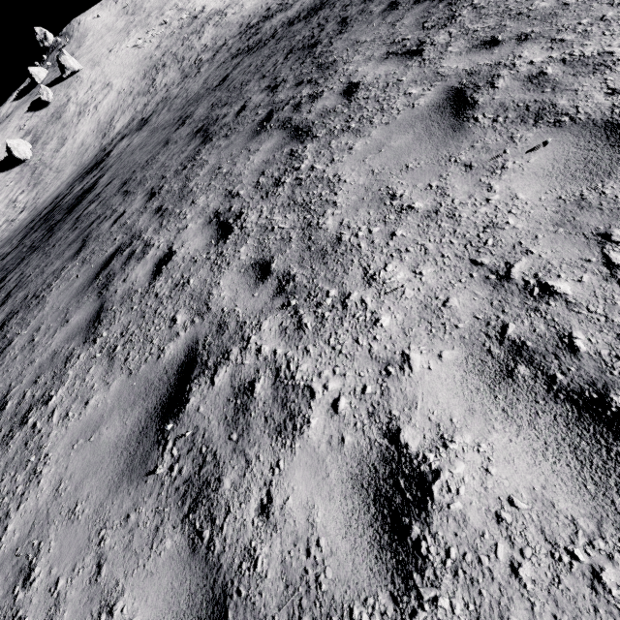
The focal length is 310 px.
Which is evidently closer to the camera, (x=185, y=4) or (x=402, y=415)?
(x=402, y=415)

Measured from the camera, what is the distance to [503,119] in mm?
2947

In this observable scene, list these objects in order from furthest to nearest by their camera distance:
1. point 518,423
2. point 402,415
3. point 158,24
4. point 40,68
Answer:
1. point 40,68
2. point 158,24
3. point 402,415
4. point 518,423

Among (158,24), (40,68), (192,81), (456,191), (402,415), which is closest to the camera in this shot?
(402,415)

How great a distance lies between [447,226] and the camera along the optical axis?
248 cm

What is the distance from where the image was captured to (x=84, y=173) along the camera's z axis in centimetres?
2139

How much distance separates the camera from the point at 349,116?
4.49 m

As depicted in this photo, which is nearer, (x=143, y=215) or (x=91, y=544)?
(x=91, y=544)

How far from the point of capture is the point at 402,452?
166 centimetres

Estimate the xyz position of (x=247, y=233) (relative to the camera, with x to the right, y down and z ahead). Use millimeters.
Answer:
(-763, -929, 3785)

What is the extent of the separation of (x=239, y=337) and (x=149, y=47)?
54483 millimetres

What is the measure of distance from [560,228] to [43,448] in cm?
474

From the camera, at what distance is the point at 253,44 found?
56.2 ft

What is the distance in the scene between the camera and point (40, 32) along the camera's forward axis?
5947 cm

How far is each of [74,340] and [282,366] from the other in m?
3.47

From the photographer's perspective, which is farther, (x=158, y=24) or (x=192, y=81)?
(x=158, y=24)

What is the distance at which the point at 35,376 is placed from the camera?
404cm

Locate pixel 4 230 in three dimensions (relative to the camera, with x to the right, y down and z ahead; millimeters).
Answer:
(-26466, -6921, 26844)

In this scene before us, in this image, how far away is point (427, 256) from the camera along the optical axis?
239cm

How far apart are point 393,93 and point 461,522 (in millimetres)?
4935

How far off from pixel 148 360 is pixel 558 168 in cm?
392

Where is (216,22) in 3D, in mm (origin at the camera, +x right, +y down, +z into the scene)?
(-9838, -30229, 32625)

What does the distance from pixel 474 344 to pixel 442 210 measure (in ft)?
4.21
